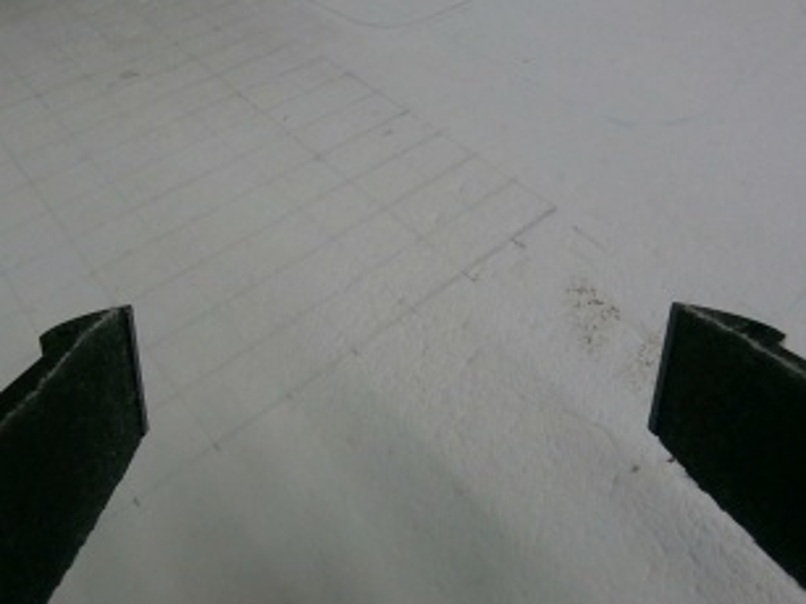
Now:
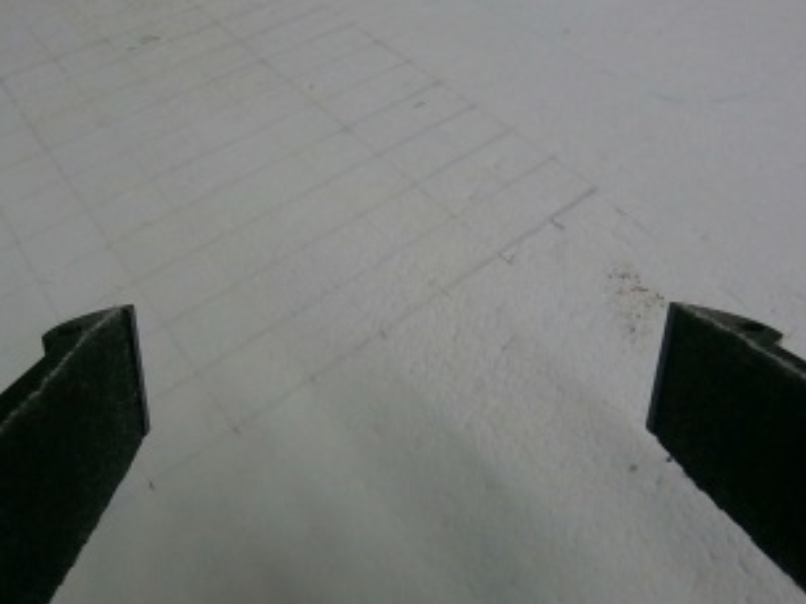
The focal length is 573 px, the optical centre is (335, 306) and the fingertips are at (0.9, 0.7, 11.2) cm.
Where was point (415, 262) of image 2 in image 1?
[385, 282]
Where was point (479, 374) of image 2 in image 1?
[446, 386]
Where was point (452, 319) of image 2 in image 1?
[421, 335]
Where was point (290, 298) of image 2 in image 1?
[266, 319]
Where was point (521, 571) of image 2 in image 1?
[486, 569]
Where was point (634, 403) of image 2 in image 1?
[591, 409]
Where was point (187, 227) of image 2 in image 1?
[168, 254]
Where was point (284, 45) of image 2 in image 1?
[259, 79]
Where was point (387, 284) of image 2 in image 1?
[359, 304]
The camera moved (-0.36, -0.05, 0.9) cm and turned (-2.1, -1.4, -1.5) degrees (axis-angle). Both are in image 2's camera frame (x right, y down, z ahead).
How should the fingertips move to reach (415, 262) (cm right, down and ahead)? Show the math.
Same point in image 1: (385, 282)
Lens distortion: small
With the camera's turn undone = (385, 282) rotated by (2.1, 1.4, 1.5) degrees = (400, 262)
Parallax in x = 400 - 415 = -15 px
Pixels from centre = 400 - 335 = 65 px
Depth = (focal length · move right - pixels from centre · move ahead) / parallax = (573 · (-0.36) - 65 · 0.9) / (-15) = (-206.28 - 58.5) / (-15) = -264.78 / (-15) = 17.7 cm
Right of the camera = (x - centre x) · depth / focal length = (415 - 335) · 17.7 / 573 = 2.5 cm
Down from the camera = (y - centre y) · depth / focal length = (262 - 306) · 17.7 / 573 = -1.4 cm
Offset = (right, down, depth) - fingertips = (2.5, -1.4, 17.7) - (0.9, 0.7, 11.2) = (1.6, -2.1, 6.5) cm
Between the fingers? no
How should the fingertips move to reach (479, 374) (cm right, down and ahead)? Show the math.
Same point in image 1: (446, 386)
Lens distortion: small
With the camera's turn undone = (446, 386) rotated by (2.1, 1.4, 1.5) degrees = (458, 368)
Parallax in x = 458 - 479 = -21 px
Pixels from centre = 458 - 335 = 123 px
Depth = (focal length · move right - pixels from centre · move ahead) / parallax = (573 · (-0.36) - 123 · 0.9) / (-21) = (-206.28 - 110.7) / (-21) = -316.98 / (-21) = 15.1 cm
Right of the camera = (x - centre x) · depth / focal length = (479 - 335) · 15.1 / 573 = 3.8 cm
Down from the camera = (y - centre y) · depth / focal length = (374 - 306) · 15.1 / 573 = 1.8 cm
Offset = (right, down, depth) - fingertips = (3.8, 1.8, 15.1) - (0.9, 0.7, 11.2) = (2.9, 1.1, 3.9) cm
Between the fingers? no
